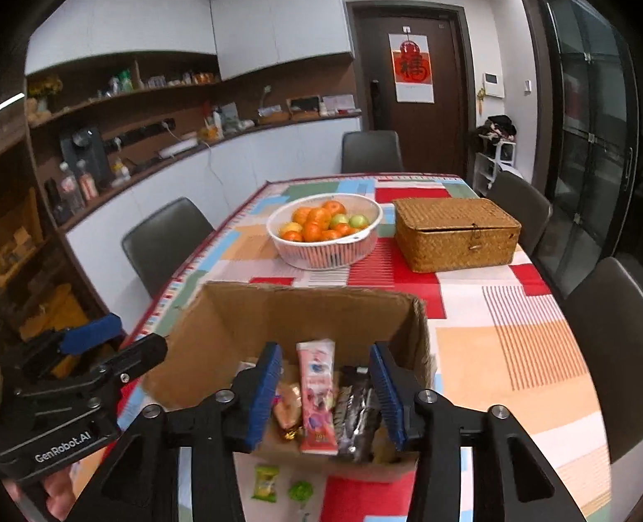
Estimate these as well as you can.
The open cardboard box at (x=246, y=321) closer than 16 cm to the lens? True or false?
False
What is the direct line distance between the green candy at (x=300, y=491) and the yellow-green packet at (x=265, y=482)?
They're about 4.4 cm apart.
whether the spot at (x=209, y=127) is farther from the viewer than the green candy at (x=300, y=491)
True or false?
True
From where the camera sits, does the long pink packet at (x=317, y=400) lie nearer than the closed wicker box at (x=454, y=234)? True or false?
True
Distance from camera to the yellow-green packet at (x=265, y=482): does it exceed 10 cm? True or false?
True
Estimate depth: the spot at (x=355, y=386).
Looks like 26.3 cm.
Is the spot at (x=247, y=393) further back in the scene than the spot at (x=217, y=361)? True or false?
False
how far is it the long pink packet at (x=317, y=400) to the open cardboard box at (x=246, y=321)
It comes to 12.4 cm.
